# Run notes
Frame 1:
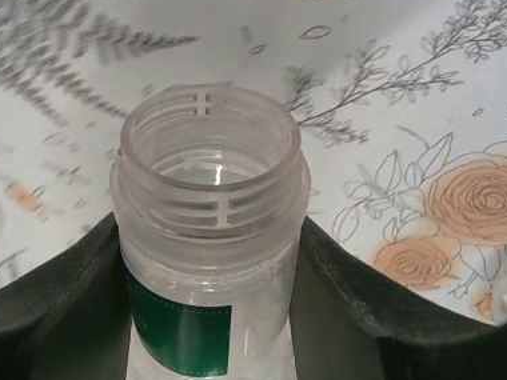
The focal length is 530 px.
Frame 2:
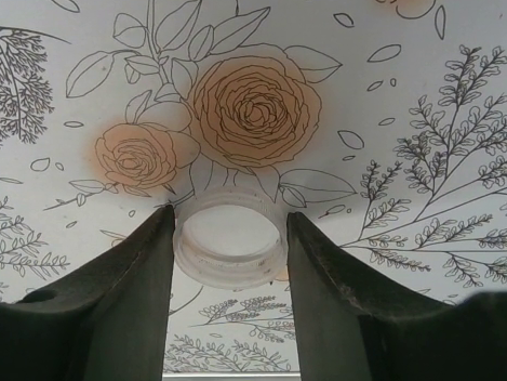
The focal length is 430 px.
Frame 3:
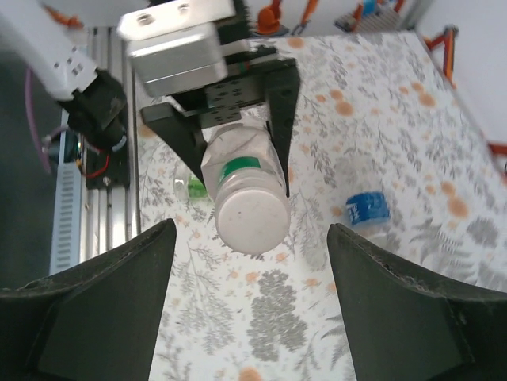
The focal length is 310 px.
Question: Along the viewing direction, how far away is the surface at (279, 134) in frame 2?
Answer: 0.13 m

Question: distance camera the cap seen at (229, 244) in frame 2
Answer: 0.16 m

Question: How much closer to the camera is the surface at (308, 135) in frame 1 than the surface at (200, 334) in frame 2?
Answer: 0.03 m

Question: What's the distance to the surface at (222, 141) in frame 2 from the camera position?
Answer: 0.13 m

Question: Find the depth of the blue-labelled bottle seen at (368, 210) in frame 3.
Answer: 0.50 m

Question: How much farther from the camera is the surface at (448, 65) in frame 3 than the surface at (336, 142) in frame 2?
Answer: 0.64 m

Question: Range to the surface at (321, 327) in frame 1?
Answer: 0.10 m

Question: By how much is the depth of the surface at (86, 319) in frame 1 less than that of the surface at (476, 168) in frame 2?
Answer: 0.05 m

